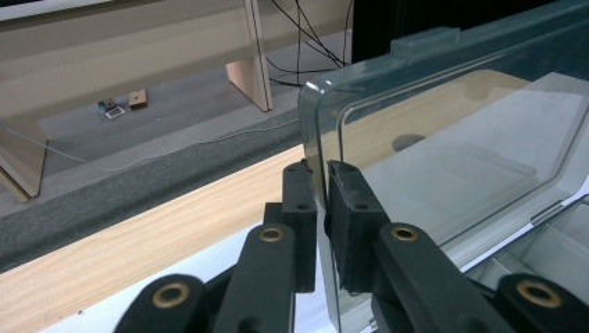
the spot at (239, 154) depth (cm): 144.2
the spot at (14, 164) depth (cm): 124.6
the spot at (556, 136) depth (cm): 20.4
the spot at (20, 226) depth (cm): 118.5
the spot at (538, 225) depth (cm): 19.6
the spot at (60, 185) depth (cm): 136.6
